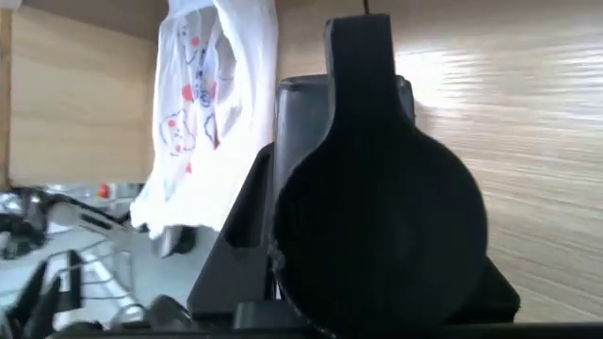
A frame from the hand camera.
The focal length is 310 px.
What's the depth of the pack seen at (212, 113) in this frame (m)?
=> Somewhere near 0.487 meters.
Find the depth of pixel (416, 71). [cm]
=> The depth is 29.2 centimeters.
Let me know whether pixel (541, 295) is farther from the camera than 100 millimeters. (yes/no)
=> Yes.
